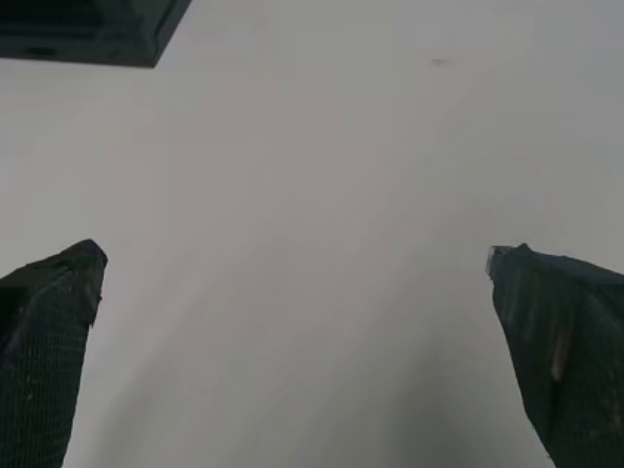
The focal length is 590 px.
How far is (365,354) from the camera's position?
5.81 inches

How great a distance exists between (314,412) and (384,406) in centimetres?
1.6

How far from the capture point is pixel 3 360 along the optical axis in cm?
6.2

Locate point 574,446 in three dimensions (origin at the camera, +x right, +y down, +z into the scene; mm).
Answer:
(34, 28, 80)

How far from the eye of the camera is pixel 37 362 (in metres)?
0.070

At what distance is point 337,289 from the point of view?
0.162 meters

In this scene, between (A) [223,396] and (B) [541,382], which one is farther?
(A) [223,396]

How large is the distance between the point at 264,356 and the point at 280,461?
0.028 metres

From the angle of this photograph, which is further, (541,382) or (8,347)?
(541,382)

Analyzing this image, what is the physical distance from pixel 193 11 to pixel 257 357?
0.566 feet

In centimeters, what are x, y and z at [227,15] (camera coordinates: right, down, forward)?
(-3.7, -9.6, 25.1)

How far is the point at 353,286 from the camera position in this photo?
16.2cm

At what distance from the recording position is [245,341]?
0.154 m

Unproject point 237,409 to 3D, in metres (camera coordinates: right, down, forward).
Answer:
(-0.018, 0.042, 0.141)

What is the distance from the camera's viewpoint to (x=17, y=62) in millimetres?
247

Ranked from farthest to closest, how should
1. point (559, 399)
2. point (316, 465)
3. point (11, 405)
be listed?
point (316, 465)
point (559, 399)
point (11, 405)

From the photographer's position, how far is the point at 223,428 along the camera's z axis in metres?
0.137

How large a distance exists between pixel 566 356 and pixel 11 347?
0.070 meters

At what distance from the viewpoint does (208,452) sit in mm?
133

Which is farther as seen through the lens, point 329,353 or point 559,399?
point 329,353

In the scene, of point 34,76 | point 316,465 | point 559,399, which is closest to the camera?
point 559,399
